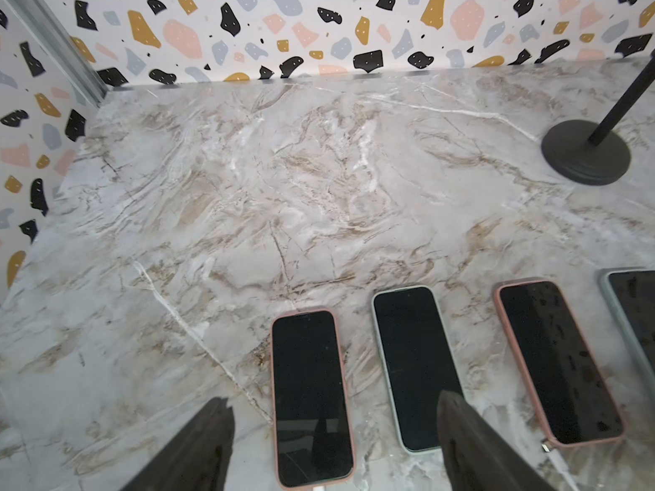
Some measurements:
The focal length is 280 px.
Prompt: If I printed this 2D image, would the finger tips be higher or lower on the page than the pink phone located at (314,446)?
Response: higher

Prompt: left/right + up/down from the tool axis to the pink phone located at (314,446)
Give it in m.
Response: left: 0.020 meters, then down: 0.179 meters

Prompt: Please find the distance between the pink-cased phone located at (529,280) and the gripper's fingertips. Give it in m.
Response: 0.334 meters

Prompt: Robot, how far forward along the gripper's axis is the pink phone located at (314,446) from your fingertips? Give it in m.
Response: 0.093 meters

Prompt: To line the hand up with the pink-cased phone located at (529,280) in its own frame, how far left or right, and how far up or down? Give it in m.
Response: right: 0.231 meters, then down: 0.094 meters

